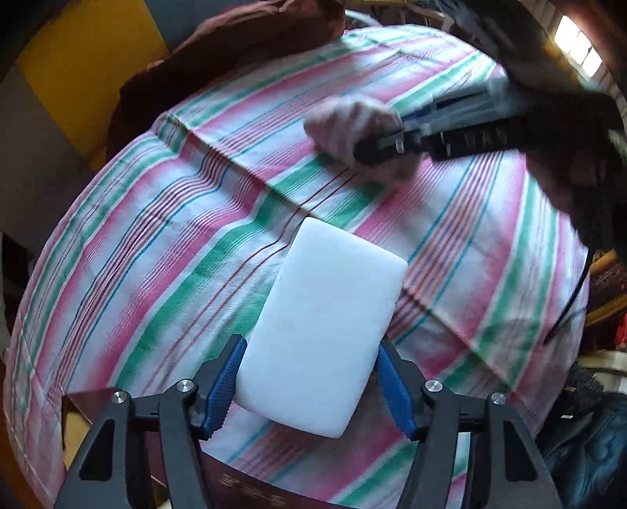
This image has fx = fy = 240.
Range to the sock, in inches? 6.2 in
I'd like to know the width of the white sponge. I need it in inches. 2.3 in
